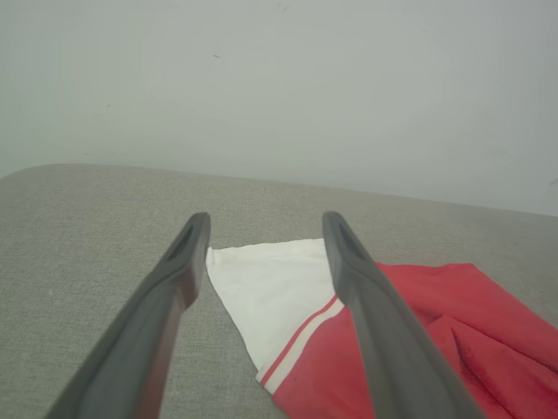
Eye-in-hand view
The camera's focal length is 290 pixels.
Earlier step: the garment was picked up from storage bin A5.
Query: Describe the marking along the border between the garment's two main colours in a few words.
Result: Red and white stripes
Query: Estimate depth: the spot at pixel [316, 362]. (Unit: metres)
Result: Close to 0.201 m.
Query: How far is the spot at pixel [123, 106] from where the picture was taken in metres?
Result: Maybe 0.545 m.
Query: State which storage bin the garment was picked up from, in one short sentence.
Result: The garment was picked up from storage bin A5.
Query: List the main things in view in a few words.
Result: Gripper fingers, garment, grey fabric surface, pale wall
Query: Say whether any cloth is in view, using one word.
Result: Yes
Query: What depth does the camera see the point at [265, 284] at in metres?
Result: I'd say 0.267 m.
